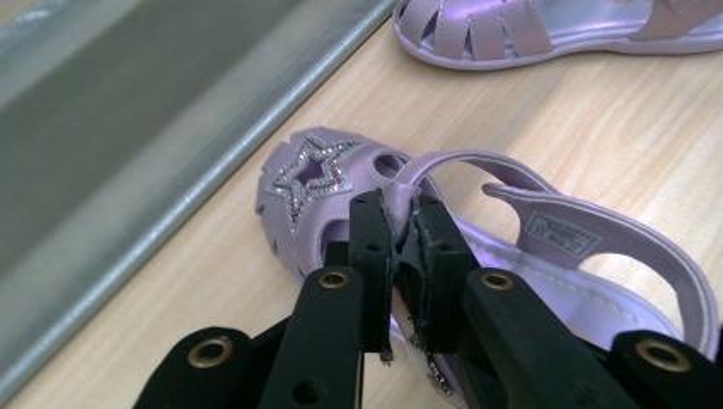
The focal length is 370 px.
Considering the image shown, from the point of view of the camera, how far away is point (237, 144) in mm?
207

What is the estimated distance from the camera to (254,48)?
244 millimetres

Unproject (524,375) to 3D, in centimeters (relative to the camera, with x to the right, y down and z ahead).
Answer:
(2.3, 2.4, 5.1)

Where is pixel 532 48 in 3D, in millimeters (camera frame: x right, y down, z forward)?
(86, -79, 186)

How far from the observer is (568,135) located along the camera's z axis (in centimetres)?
18.3

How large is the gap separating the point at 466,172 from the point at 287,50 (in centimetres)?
14.1

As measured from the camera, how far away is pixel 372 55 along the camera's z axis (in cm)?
22.5

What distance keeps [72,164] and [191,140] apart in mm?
82

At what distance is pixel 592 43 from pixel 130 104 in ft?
0.913

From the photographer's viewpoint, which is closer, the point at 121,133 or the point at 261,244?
the point at 261,244

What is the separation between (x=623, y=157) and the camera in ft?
0.571

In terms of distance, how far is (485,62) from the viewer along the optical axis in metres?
0.193

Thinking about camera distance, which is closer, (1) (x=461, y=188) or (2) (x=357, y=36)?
(1) (x=461, y=188)

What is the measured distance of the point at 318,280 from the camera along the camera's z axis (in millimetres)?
72

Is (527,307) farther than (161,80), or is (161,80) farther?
(161,80)

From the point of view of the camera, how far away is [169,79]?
247 mm

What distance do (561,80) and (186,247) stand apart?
8.64 inches

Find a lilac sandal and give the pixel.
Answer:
(589,282)
